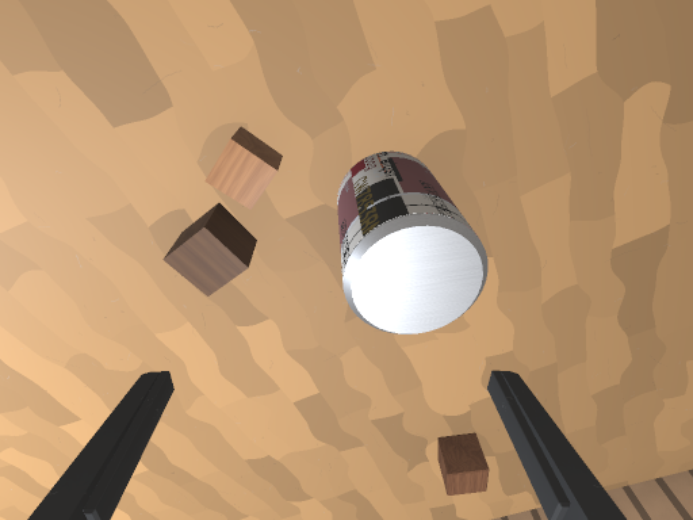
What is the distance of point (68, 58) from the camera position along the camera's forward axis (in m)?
0.22

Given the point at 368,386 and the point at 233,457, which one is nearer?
the point at 368,386

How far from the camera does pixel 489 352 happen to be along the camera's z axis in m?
0.37

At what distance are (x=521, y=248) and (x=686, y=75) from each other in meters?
0.15

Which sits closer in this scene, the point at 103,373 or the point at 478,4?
the point at 478,4

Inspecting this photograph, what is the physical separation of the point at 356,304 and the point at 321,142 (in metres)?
0.12

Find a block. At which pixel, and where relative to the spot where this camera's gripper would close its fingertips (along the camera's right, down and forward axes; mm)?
(245, 168), offset (-59, -86, 136)

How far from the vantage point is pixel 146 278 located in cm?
30.8

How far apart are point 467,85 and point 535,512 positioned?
600mm

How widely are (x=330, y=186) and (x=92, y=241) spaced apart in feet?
0.62

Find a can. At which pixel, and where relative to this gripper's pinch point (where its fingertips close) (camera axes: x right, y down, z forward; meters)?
(405, 247), offset (0.031, -0.036, 0.081)

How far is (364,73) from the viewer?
9.30 inches

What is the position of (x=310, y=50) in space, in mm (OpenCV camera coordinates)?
(-22, -127, 228)

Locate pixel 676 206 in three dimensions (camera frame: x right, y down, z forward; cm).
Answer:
(26.0, -4.2, 29.7)

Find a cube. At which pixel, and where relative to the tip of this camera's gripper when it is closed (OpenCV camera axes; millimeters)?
[211, 251], offset (-87, -36, 157)

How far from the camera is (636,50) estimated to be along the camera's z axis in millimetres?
237

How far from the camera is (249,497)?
495 mm

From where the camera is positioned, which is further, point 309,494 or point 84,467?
point 309,494

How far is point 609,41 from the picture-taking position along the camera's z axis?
0.23m

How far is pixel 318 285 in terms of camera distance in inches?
12.60
